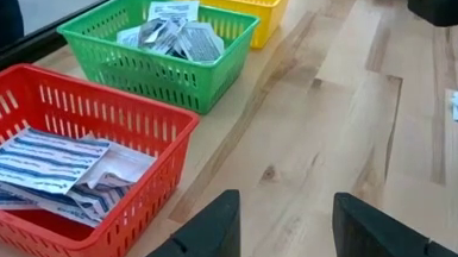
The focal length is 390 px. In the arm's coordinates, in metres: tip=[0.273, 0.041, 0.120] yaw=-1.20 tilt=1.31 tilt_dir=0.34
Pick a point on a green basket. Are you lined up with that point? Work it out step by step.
Green basket: at (187, 83)
Going straight down, the gripper lands: below the picture
Offset right in the picture ≈ -0.060 m
Offset up in the picture ≈ 0.209 m
Picture right, in the arm's axes = (cos(yaw), sin(yaw)) = (cos(-1.20), sin(-1.20)) = (0.362, -0.932)
Picture up, in the arm's axes = (-sin(yaw), cos(yaw)) = (0.932, 0.362)
Move = offset right × picture right + offset up × picture up = -0.060 × (0.362, -0.932) + 0.209 × (0.932, 0.362) = (0.173, 0.132) m
Target = tip + move = (0.273, 0.041) + (0.173, 0.132) = (0.446, 0.173) m
Length of the move = √(0.173² + 0.132²) = 0.218 m
Lined up (within 0.02 m)? 0.218 ≥ 0.02, so no
